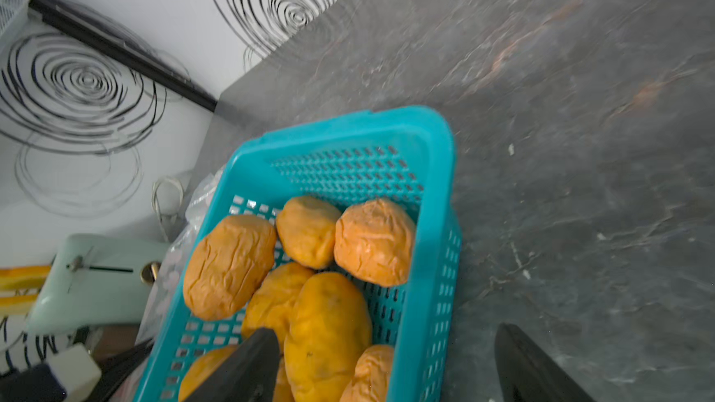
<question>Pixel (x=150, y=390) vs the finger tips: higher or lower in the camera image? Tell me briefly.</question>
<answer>In the camera image, pixel (x=150, y=390) appears lower than the finger tips.</answer>
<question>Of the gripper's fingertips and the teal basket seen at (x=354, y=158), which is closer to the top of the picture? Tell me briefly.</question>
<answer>The teal basket seen at (x=354, y=158) is closer to the top edge than the gripper's fingertips.</answer>
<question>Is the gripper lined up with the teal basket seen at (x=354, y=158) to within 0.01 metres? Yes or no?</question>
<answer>No</answer>
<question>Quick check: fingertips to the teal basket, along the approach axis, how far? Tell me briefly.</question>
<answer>0.129 metres.</answer>
